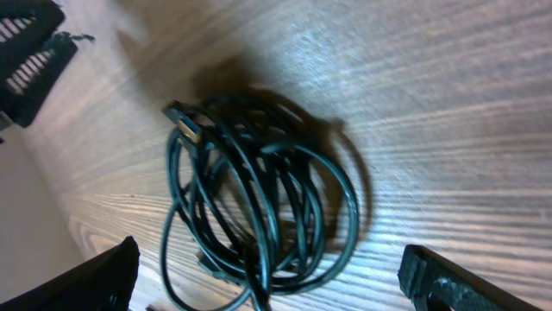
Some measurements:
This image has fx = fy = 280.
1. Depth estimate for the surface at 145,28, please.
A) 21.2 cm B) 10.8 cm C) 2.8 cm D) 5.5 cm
A
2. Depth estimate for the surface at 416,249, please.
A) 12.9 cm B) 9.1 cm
B
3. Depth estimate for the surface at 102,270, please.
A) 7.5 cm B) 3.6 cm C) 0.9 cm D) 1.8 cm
A
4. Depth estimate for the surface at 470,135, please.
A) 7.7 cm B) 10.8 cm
B
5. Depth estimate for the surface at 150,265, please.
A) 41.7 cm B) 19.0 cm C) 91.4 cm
A
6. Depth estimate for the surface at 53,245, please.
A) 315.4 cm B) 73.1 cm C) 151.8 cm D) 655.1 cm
B
